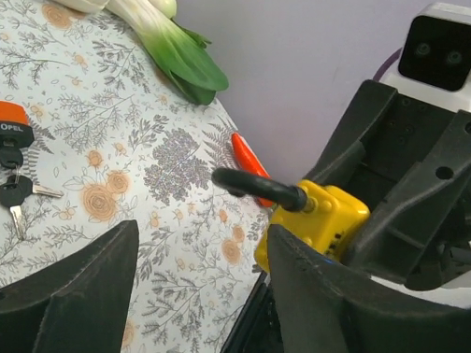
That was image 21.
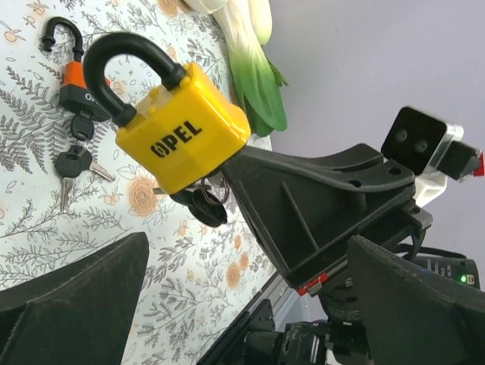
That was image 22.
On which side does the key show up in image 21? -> Left
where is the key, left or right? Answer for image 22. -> Left
